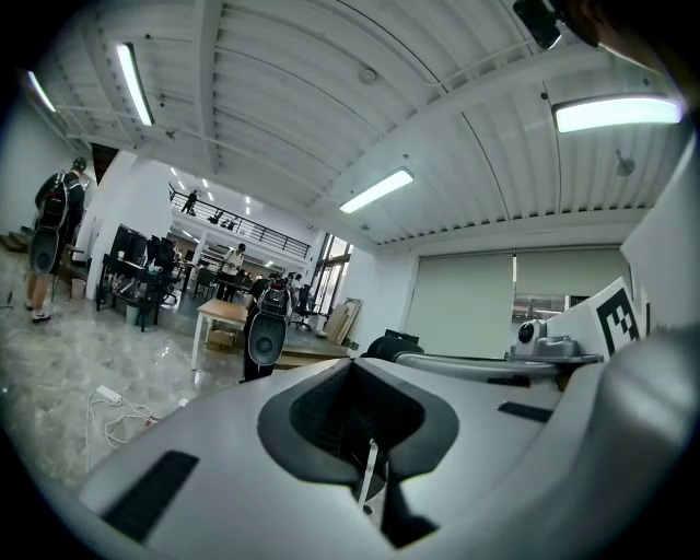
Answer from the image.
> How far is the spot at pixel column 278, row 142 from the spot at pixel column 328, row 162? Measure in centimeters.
About 71.4 cm apart.
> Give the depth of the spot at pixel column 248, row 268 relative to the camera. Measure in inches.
Roughly 254.2 in from the viewpoint.
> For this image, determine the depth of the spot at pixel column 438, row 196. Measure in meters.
Close to 1.940 m.
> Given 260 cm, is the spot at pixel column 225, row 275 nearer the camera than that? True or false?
false
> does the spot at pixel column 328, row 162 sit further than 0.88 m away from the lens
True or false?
true
